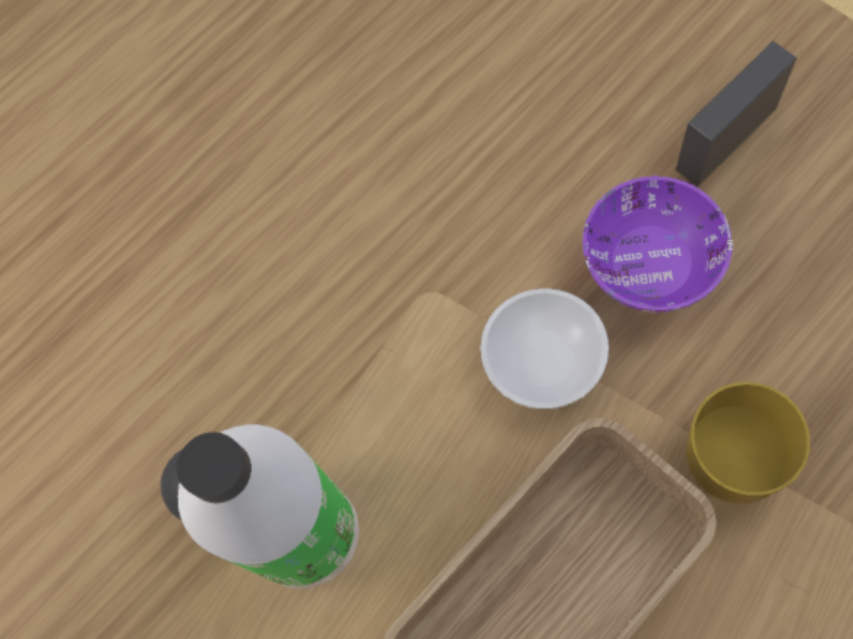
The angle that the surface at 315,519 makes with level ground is 90°.
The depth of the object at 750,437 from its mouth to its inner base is 3.6 centimeters.
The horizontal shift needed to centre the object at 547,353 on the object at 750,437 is 13.7 centimeters.
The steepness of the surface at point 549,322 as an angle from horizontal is 29°.
